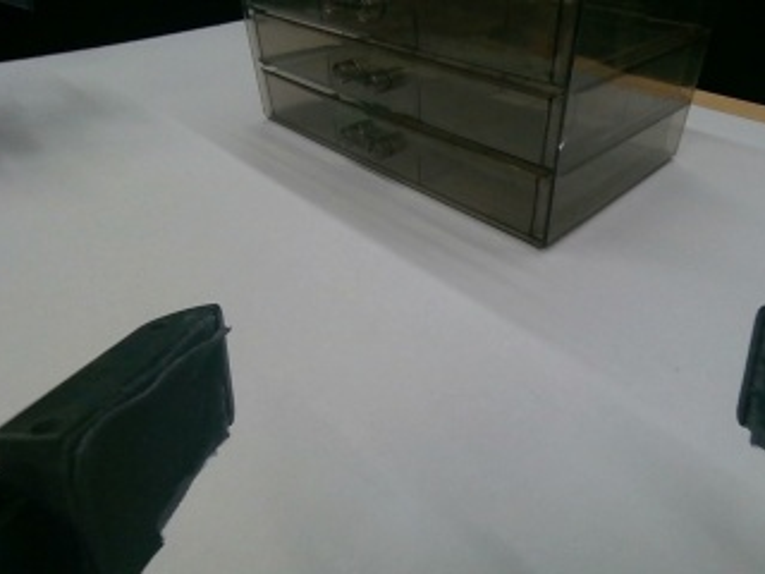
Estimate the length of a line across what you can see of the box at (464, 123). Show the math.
True span ≈ 24.8 cm
Opposite edges: (278, 123), (684, 123)
Span in pixels = 684 − 278 = 406 px
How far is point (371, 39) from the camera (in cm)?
24.5
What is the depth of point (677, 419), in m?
0.156
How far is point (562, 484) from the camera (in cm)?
14.1
